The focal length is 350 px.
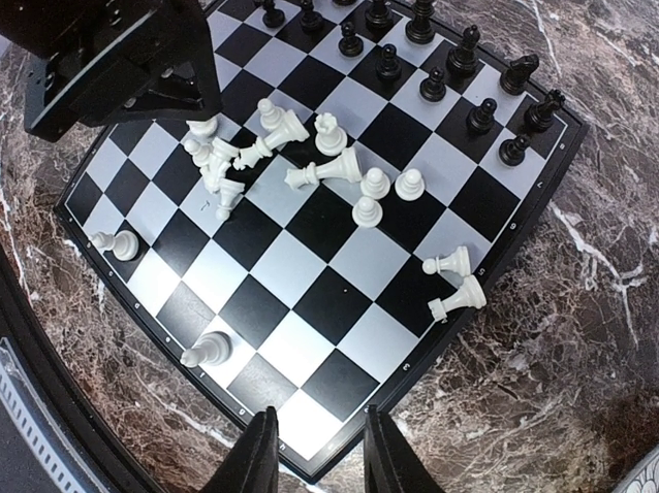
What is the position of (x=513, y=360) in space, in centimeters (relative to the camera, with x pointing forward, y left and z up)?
(18.5, -11.0, -6.8)

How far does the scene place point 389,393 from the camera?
0.584 ft

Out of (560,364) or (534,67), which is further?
(560,364)

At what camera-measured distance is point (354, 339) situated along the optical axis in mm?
183

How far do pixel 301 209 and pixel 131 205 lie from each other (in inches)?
4.65

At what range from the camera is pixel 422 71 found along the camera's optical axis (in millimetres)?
193

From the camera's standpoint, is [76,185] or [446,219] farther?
[76,185]

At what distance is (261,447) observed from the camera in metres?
0.074

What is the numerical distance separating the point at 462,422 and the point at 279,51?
262 mm

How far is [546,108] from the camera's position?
0.537 ft

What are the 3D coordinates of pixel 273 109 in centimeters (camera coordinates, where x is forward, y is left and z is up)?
(18.7, 3.1, 7.7)

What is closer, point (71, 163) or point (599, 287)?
point (599, 287)

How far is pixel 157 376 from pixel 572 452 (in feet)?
0.950

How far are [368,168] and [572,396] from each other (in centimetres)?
19.4

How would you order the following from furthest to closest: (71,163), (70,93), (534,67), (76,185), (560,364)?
(71,163), (76,185), (560,364), (534,67), (70,93)

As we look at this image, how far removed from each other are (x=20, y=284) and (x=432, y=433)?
0.365 meters

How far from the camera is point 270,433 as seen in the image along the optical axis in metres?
0.082

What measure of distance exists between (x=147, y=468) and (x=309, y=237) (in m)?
0.216

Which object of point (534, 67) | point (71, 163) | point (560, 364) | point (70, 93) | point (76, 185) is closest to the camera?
point (70, 93)

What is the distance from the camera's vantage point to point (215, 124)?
205 millimetres

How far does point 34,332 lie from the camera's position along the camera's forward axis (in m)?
0.234

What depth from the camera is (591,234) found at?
185 mm

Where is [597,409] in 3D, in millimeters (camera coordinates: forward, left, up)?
(172, -179, -108)
